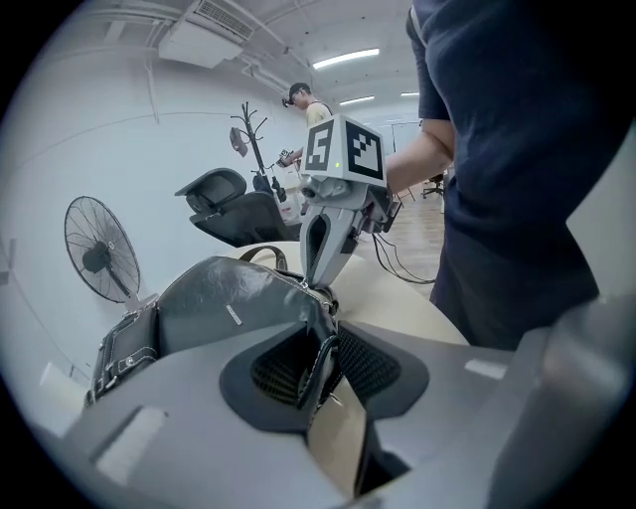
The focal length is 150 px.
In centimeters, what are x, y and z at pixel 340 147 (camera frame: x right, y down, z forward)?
(1.9, -9.4, 12.2)

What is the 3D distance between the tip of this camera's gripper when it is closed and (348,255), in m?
0.093

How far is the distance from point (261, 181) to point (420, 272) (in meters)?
1.694

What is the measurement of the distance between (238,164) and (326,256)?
92.67 inches

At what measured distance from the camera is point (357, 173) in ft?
0.438

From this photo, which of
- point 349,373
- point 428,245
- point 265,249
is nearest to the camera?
point 349,373

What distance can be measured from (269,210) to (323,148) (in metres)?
0.514

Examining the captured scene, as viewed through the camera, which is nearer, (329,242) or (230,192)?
(329,242)

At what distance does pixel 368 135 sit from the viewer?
0.440ft

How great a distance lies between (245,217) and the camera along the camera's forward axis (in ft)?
2.022

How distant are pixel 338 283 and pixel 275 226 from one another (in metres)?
0.539

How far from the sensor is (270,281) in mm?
173

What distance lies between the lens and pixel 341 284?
259mm

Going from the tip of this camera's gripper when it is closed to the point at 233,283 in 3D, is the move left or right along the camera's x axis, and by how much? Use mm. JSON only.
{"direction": "left", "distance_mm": 118}

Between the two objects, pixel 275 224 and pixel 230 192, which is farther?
pixel 275 224

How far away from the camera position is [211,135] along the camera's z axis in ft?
4.501

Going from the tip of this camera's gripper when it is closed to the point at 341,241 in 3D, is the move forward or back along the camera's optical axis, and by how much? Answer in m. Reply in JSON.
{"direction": "forward", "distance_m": 0.058}

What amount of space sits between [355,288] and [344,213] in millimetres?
136

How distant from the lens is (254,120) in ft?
6.569

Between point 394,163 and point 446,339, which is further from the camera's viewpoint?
point 394,163

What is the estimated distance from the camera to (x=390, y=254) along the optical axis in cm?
144.9

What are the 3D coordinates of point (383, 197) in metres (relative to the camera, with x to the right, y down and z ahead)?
(0.074, -0.061, 0.163)

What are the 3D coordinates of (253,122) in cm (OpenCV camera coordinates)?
(-113.5, -218.2, 199.0)

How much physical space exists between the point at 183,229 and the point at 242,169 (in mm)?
1215

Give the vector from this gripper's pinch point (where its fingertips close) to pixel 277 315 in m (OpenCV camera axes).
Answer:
(-0.051, 0.014, 0.032)

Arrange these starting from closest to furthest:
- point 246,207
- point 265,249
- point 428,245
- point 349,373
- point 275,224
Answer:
point 349,373
point 265,249
point 246,207
point 275,224
point 428,245

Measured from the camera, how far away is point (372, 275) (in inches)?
10.15
